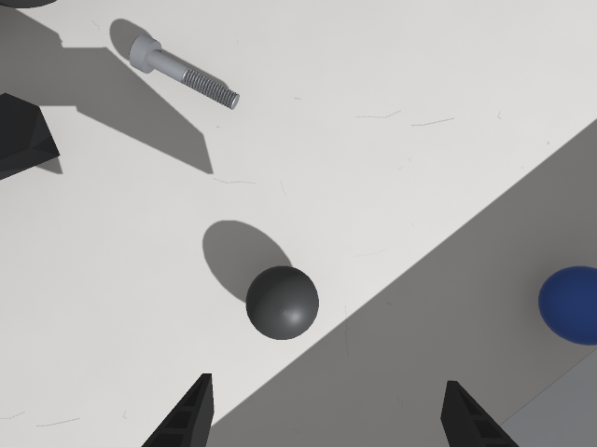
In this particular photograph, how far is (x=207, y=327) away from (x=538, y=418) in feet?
1.152

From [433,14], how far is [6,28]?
0.809 feet

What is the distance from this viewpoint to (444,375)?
254 mm

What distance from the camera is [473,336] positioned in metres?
0.254

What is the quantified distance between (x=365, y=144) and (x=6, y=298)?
0.229m

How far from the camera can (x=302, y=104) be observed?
0.814ft

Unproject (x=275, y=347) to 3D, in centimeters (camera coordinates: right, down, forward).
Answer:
(-1.4, 7.4, 25.2)

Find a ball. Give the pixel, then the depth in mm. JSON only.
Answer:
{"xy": [282, 303], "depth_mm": 212}

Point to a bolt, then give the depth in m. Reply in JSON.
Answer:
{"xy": [153, 59], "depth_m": 0.232}

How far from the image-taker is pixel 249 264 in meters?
0.250

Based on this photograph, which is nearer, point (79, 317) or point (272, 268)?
point (272, 268)

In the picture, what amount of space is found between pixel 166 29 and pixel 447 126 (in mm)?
173

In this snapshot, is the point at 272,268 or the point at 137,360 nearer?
the point at 272,268

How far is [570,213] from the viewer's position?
0.829 feet

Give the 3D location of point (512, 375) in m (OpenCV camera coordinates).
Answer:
(0.129, 0.092, 0.255)

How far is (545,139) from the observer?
0.824 ft

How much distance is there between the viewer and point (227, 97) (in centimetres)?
23.4

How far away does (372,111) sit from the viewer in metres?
0.249
